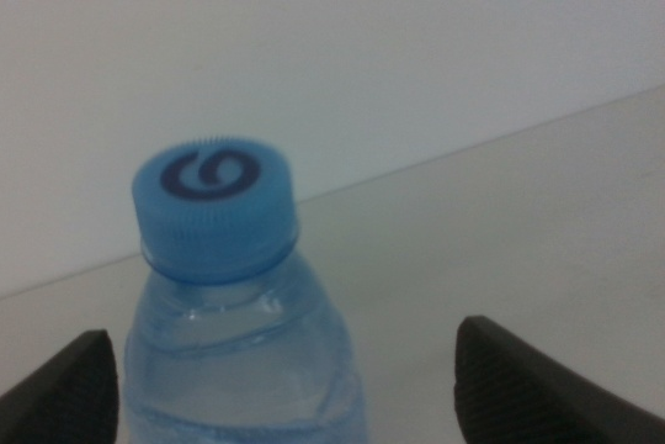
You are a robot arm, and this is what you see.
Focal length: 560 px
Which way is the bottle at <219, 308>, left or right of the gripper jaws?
The bottle at <219, 308> is positioned to the gripper's left.
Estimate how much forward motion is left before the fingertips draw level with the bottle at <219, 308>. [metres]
Counting only the direction the gripper points, the bottle at <219, 308> is ahead of the jaw tips by 0.200 m.
